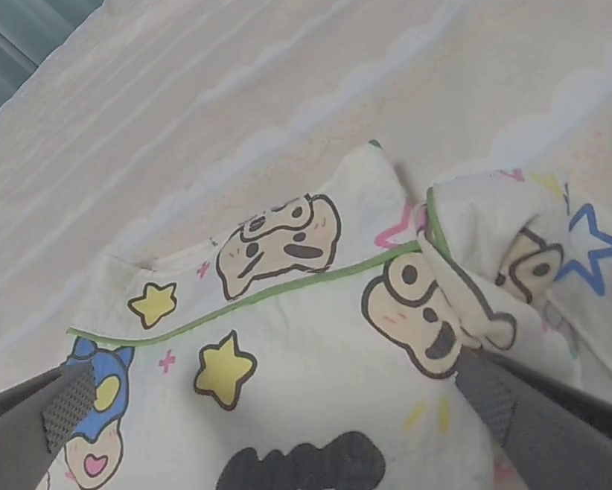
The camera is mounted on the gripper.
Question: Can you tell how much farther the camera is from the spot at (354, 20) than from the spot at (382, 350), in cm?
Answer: 8 cm

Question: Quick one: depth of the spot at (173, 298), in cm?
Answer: 16 cm

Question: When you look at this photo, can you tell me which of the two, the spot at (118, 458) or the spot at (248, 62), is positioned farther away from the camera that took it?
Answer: the spot at (248, 62)

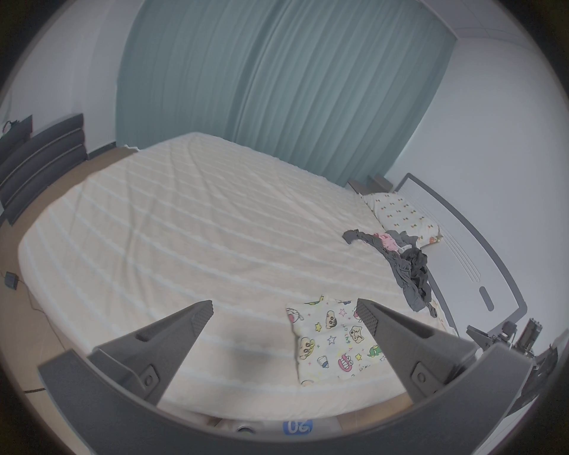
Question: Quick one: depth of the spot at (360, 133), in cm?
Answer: 130 cm

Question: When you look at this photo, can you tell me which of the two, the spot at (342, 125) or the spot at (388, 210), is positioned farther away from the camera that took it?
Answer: the spot at (342, 125)

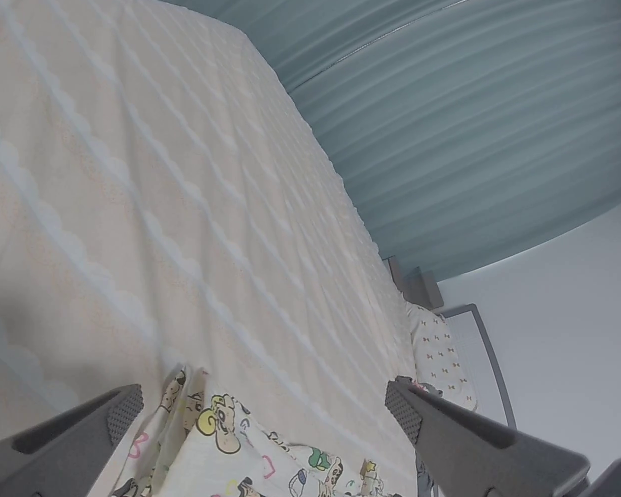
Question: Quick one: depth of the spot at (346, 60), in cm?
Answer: 111 cm

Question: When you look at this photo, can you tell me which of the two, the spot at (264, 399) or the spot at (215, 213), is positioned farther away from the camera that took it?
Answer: the spot at (215, 213)

